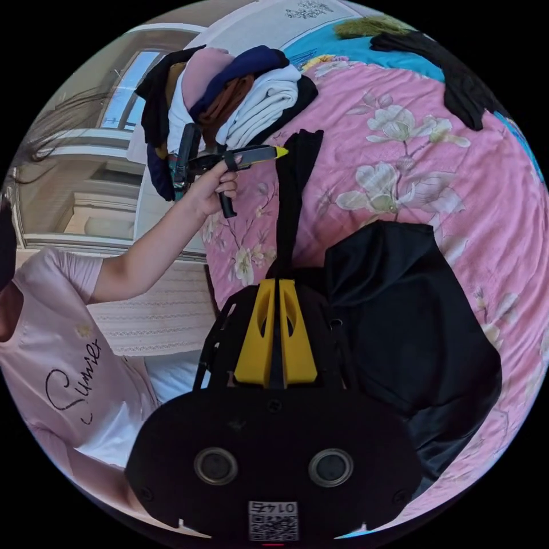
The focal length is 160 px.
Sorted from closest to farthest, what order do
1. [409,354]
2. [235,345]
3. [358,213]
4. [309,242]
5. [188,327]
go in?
1. [235,345]
2. [409,354]
3. [358,213]
4. [309,242]
5. [188,327]

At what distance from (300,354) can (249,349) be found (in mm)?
23

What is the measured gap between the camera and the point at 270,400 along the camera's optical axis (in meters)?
0.05

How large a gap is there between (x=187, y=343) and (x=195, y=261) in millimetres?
1017

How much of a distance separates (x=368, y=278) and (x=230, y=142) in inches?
20.88

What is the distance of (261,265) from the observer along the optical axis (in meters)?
0.34

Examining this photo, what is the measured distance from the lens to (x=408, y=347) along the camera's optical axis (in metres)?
0.15

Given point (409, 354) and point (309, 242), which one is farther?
point (309, 242)

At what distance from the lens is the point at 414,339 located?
0.15 metres

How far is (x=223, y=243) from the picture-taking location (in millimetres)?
464

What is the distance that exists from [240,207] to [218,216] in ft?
0.42

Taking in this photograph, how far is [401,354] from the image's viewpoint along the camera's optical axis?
0.510ft

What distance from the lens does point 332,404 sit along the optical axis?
0.04 metres

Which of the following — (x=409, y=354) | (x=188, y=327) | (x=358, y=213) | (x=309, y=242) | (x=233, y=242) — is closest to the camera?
(x=409, y=354)

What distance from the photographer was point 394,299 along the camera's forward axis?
0.551 feet

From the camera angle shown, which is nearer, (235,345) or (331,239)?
(235,345)

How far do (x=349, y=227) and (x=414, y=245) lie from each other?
0.325ft

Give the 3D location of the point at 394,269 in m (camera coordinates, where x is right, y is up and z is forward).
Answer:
(0.140, 0.012, 0.158)

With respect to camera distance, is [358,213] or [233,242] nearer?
[358,213]

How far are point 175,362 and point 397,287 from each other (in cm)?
43.7

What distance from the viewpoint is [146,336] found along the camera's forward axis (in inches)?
42.10

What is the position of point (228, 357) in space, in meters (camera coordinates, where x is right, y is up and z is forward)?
(-0.021, -0.035, 0.065)

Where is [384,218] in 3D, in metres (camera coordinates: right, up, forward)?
(0.148, 0.083, 0.179)
